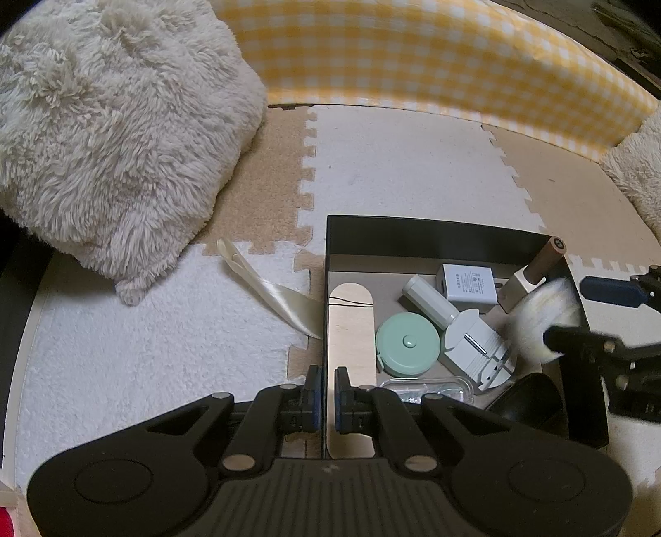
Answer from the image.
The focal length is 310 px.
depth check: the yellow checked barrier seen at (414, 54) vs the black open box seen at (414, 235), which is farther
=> yellow checked barrier
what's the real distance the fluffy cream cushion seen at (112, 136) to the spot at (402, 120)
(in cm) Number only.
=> 38.5
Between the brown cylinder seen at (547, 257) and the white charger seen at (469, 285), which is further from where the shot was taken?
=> white charger
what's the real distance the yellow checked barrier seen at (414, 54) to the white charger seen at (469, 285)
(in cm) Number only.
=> 34.1
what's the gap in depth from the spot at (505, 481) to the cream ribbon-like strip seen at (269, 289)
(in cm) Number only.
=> 18.1
